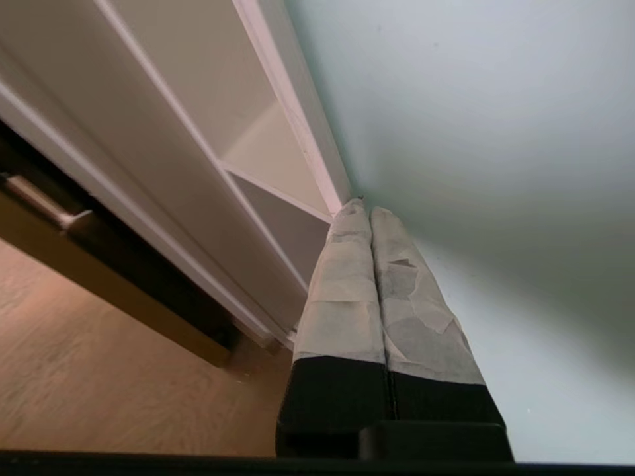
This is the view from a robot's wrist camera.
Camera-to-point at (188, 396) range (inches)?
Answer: 36.2 in from the camera.
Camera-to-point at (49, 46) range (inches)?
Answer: 14.8 in from the camera.
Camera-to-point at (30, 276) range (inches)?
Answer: 51.3 in from the camera.
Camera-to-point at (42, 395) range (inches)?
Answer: 41.3 in from the camera.
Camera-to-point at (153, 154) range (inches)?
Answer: 19.3 in from the camera.
